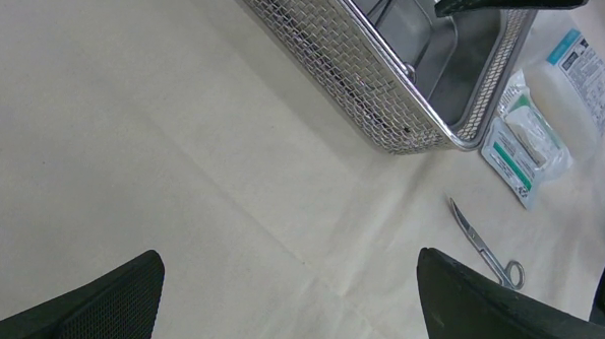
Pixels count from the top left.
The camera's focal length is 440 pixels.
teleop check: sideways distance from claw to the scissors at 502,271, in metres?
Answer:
right 0.199
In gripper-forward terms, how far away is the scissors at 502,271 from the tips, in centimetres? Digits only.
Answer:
13.5
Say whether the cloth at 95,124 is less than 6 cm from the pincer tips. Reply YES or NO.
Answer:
NO
